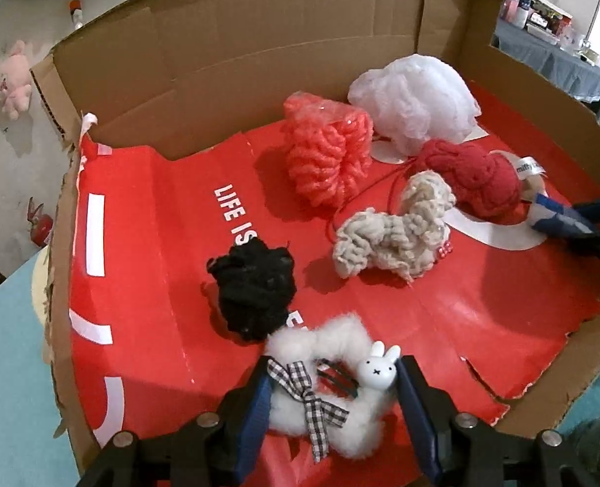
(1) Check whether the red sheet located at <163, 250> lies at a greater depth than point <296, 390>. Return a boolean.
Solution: True
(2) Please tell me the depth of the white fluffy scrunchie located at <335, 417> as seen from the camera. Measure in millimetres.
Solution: 91 millimetres.
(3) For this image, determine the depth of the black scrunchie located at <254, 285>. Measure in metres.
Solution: 0.12 metres.
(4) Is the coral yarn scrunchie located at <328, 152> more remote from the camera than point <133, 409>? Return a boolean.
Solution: True
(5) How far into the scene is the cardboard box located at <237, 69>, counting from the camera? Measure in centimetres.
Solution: 19 centimetres.
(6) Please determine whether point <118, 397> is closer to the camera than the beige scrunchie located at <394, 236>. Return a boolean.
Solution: True
